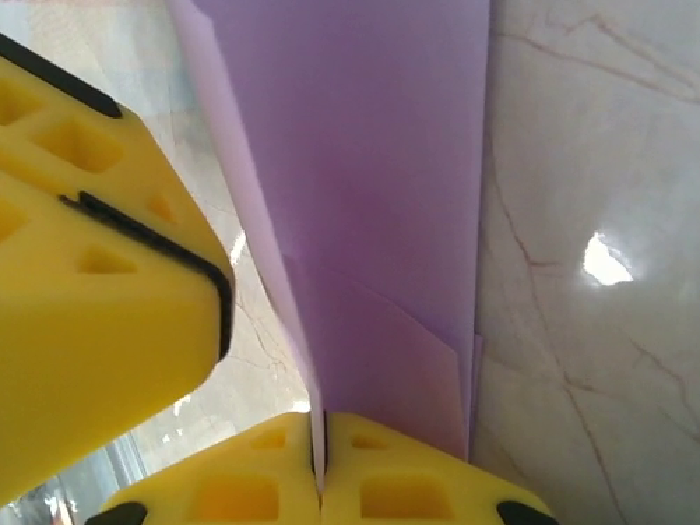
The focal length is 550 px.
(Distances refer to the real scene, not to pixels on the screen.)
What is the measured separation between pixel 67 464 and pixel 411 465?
0.04 meters

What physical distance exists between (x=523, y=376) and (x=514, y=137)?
0.099ft

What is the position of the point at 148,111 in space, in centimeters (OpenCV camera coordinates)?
(-5.7, -4.3, 15.1)

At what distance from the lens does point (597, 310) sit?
0.205 ft

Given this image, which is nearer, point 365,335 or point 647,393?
point 647,393

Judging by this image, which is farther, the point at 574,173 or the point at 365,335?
the point at 365,335

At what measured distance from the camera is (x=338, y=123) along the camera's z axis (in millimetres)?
82

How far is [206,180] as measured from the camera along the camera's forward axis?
131 mm

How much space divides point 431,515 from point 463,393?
0.02 meters

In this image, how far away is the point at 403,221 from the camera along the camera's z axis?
3.12 inches

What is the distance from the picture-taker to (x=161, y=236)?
6.5cm

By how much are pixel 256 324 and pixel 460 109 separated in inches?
3.01

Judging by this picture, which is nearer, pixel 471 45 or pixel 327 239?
pixel 471 45

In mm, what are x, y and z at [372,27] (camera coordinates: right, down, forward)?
(3, -32, 73)

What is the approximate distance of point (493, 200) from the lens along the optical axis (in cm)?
6.9

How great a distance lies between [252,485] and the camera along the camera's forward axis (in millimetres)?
72

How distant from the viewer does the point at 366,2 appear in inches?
2.87

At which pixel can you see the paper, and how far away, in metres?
(359,151), 0.081 metres
